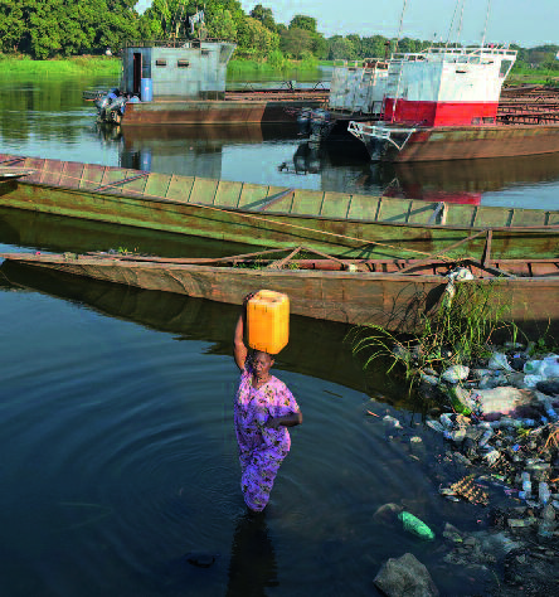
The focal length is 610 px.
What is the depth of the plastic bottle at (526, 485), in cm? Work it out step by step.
Opposite edges: (526, 471), (527, 499)
Actual size ≈ 25.2 cm
Apparent size = √((527 − 526)² + (499 − 471)²) = 28 px
Depth = focal length × actual size ÷ apparent size = 610 × 25.2 ÷ 28 = 549.0 cm
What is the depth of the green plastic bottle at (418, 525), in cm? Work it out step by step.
Opposite edges: (398, 514), (433, 538)
Actual size ≈ 34.9 cm
Apparent size = √((433 − 398)² + (538 − 514)²) = 42 px
Depth = focal length × actual size ÷ apparent size = 610 × 34.9 ÷ 42 = 506.9 cm
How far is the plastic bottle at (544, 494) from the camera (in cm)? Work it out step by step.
Opposite edges: (544, 482), (544, 504)
Actual size ≈ 20.0 cm
Apparent size = 504 − 482 = 22 px
Depth = focal length × actual size ÷ apparent size = 610 × 20.0 ÷ 22 = 554.5 cm
